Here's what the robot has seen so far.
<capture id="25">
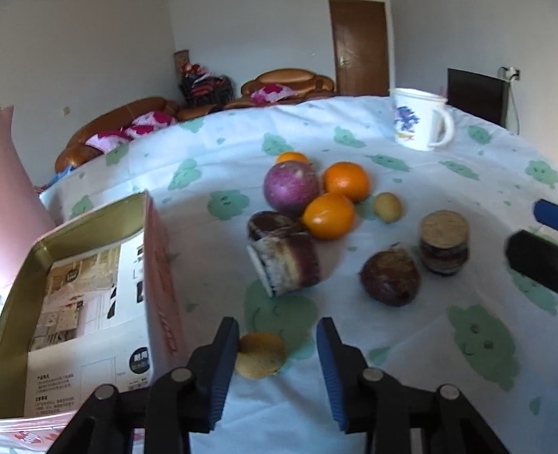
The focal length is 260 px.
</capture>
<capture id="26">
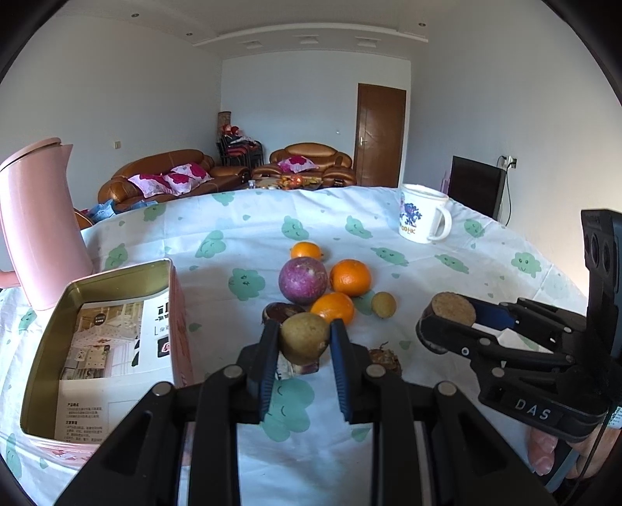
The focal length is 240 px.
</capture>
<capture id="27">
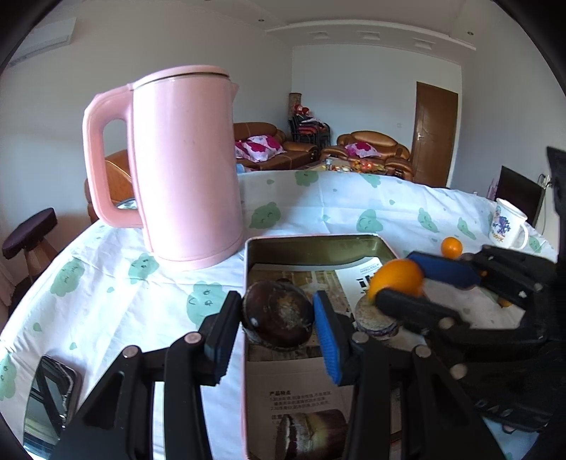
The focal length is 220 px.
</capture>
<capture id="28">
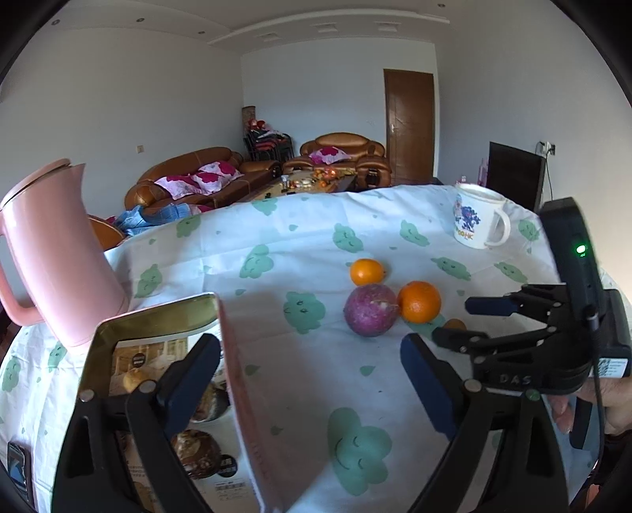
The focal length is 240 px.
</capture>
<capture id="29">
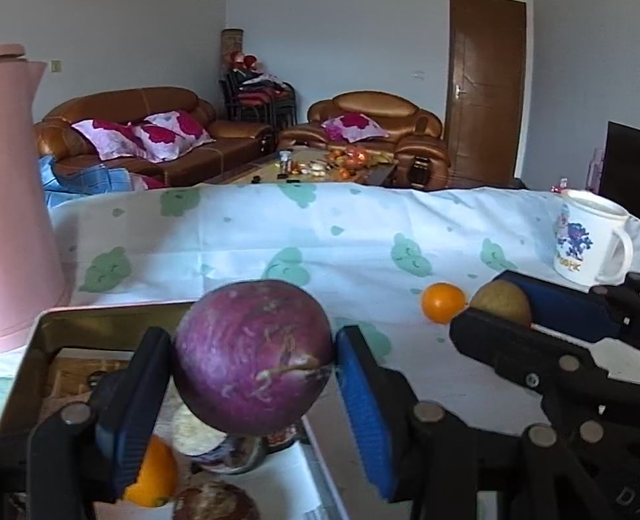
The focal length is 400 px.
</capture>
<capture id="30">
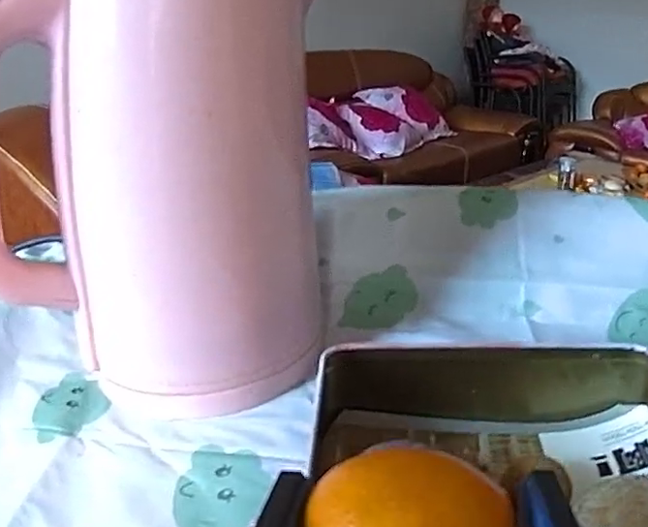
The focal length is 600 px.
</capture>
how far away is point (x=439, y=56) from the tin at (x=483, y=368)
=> approx. 426.1 centimetres
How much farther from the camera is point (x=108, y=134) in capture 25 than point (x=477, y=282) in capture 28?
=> 170.5 centimetres
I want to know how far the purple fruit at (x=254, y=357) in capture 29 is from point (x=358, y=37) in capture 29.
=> approx. 448.7 centimetres
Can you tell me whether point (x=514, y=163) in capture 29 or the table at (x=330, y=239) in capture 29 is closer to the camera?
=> the table at (x=330, y=239) in capture 29
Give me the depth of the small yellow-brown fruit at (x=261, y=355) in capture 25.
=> approx. 10.3 centimetres
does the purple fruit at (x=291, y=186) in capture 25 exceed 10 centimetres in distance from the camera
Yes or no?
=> yes
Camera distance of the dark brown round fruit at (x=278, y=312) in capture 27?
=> approx. 10.4 centimetres
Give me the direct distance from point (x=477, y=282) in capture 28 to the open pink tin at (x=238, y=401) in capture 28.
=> approx. 31.2 centimetres
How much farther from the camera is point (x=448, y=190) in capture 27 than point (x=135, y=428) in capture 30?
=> 11.7 centimetres
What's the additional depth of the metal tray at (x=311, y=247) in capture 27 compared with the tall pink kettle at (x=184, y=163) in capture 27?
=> approx. 3.9 centimetres
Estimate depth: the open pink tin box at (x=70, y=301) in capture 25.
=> approx. 17.3 centimetres
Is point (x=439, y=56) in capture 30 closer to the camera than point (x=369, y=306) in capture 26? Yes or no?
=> no
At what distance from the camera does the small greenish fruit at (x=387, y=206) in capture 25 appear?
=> approx. 21.1 centimetres
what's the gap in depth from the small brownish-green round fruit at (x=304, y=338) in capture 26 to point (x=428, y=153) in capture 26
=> approx. 270.1 centimetres
